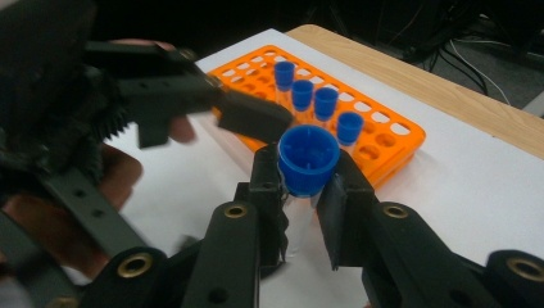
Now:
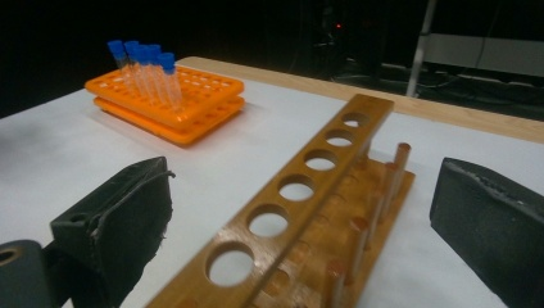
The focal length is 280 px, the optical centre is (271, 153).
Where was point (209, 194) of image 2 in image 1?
out of view
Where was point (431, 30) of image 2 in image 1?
out of view
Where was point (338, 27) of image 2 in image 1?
out of view
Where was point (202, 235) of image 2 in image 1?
out of view
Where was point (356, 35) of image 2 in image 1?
out of view
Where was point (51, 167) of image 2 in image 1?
[158, 206]
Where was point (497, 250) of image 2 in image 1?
on the gripper
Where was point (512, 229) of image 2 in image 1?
on the gripper
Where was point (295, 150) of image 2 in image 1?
hidden
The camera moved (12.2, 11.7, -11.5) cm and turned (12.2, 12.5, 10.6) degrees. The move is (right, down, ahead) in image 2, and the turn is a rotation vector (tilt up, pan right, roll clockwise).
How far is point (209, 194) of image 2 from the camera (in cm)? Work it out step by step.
Same point in image 1: out of view, so can't triangulate
Depth ≈ 28.9 cm
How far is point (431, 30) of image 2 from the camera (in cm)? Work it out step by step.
Same point in image 1: out of view, so can't triangulate
Depth ≈ 148.5 cm
